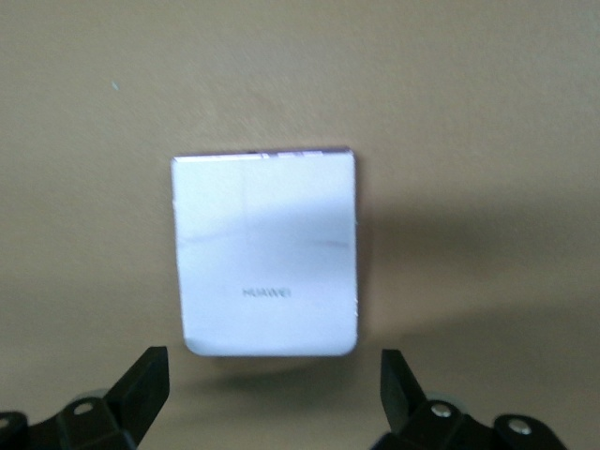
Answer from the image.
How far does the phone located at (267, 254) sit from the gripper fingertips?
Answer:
5.2 cm
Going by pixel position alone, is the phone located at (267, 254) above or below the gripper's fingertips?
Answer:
above
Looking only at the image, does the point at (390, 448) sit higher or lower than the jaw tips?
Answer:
lower
